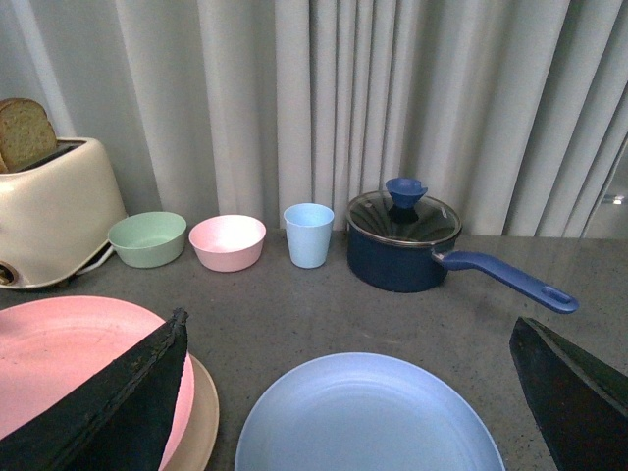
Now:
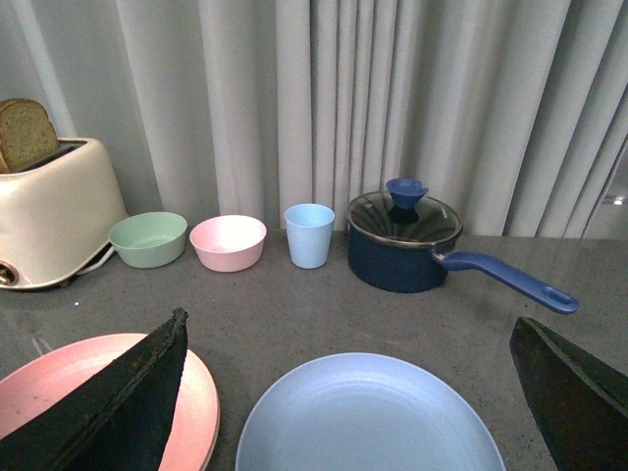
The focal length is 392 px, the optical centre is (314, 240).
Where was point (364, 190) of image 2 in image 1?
[363, 190]
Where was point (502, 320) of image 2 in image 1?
[502, 319]
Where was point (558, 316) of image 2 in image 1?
[558, 315]
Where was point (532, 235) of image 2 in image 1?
[531, 234]
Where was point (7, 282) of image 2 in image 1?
[6, 282]
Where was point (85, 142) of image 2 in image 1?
[84, 142]
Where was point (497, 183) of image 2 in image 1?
[496, 182]
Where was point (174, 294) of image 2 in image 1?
[173, 294]
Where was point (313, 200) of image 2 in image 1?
[312, 200]
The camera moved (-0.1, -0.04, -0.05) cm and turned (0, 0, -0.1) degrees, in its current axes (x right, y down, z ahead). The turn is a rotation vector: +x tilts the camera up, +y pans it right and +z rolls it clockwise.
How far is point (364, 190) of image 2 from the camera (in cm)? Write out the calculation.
Same point in image 1: (363, 190)
Lens distortion: small
With the camera's turn undone = (363, 190) rotated by (0, 0, 0.1) degrees = (363, 190)
Shift in x = 363 − 364 = -1 px, too small to triangulate
Depth by eye ≈ 68.7 cm
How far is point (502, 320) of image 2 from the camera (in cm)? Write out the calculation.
Same point in image 1: (502, 319)
Lens distortion: small
With the camera's turn undone = (502, 319) rotated by (0, 0, 0.1) degrees = (502, 319)
Shift in y = 319 − 320 = -1 px, too small to triangulate
Depth by eye ≈ 51.3 cm
